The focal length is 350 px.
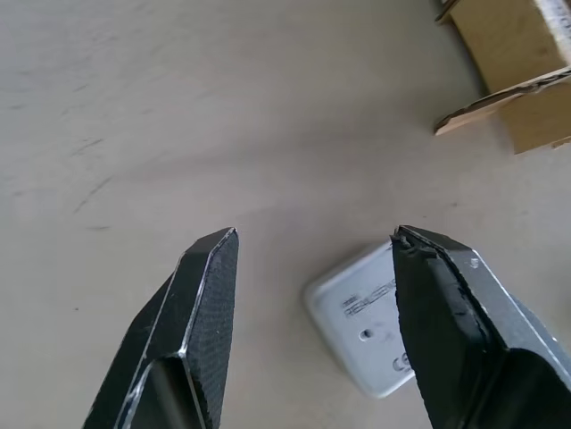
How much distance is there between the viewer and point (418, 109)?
0.15m

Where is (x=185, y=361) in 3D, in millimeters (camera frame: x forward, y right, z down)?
(59, -16, 25)

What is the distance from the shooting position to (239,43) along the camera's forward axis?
0.15 meters

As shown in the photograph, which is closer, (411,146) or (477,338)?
(477,338)

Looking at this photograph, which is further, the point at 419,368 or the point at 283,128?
the point at 283,128

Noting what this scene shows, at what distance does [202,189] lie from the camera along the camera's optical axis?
0.14 m

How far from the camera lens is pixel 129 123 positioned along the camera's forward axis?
140mm

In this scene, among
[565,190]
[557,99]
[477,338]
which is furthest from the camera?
[565,190]

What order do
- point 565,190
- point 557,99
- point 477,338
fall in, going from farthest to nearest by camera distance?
point 565,190
point 557,99
point 477,338

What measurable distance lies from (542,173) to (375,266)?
0.09 m

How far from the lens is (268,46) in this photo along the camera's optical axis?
15.0cm

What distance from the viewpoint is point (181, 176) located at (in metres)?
0.14

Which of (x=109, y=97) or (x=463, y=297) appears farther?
(x=109, y=97)

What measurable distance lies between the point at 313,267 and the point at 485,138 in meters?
0.10

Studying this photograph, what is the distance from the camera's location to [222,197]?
13.9 cm

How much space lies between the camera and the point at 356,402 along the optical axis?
0.14 m

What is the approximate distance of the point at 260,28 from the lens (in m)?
0.15

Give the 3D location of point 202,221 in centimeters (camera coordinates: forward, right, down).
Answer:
(13.7, -3.0, 0.3)

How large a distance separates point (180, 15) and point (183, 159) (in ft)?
0.21

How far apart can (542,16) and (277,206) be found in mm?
117

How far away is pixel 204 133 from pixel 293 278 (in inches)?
2.66

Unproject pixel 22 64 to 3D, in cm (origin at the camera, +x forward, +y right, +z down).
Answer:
(13.8, -10.3, -5.9)

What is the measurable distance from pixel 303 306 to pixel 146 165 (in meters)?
0.08
